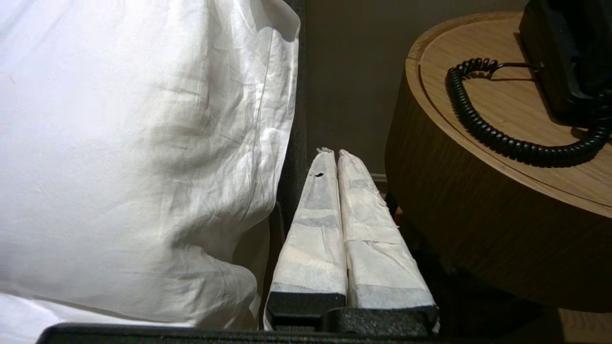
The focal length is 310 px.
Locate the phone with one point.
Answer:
[564, 58]

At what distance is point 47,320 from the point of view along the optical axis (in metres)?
0.19

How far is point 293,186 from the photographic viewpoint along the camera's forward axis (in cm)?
56.1

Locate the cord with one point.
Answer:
(497,138)

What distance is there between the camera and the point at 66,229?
6.88 inches
